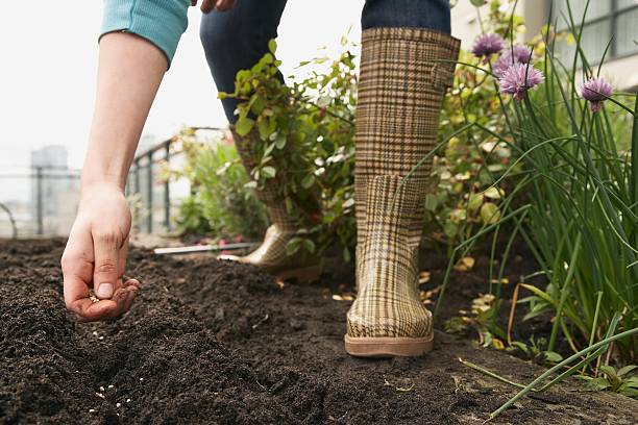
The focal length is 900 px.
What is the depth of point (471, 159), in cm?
144.6
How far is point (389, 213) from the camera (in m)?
1.080
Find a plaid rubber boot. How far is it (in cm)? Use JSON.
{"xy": [386, 191], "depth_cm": 108.0}
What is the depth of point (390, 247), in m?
1.077
